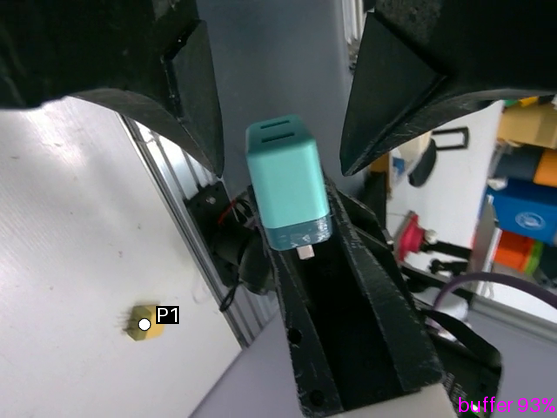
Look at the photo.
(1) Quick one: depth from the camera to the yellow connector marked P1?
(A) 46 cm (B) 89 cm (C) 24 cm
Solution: A
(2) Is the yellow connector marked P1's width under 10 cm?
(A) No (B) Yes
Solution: B
